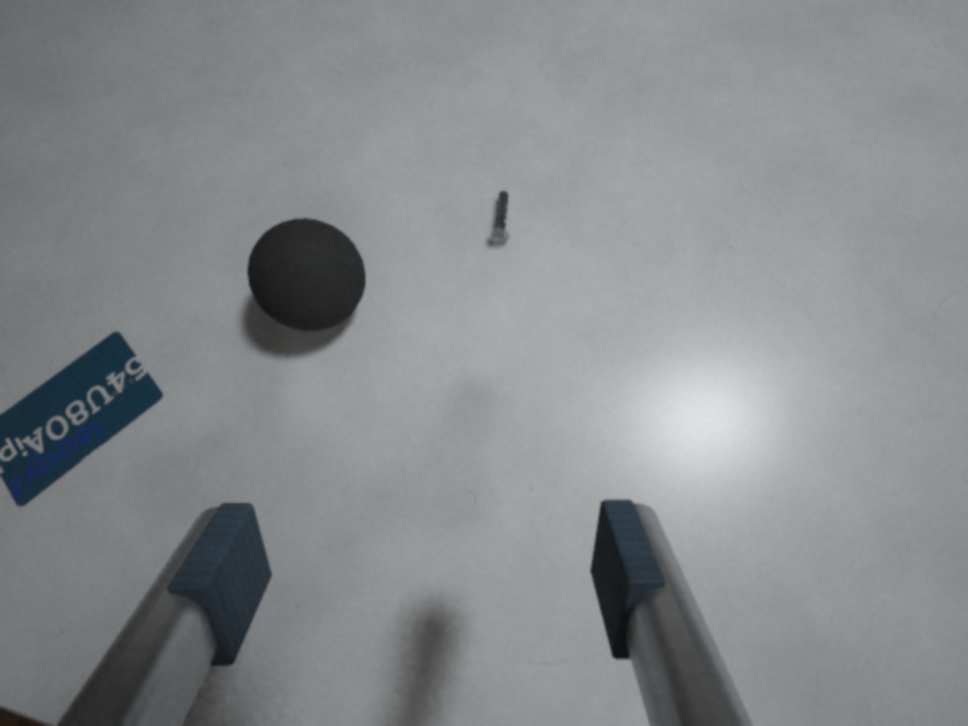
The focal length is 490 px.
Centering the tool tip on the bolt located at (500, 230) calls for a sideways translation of 26 mm to the right.
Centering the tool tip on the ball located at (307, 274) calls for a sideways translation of 66 mm to the left.
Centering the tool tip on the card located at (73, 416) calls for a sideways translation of 204 mm to the left.
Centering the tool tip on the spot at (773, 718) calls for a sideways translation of 133 mm to the right.
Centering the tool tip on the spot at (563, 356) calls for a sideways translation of 58 mm to the right.
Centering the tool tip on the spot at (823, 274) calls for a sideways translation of 201 mm to the right.
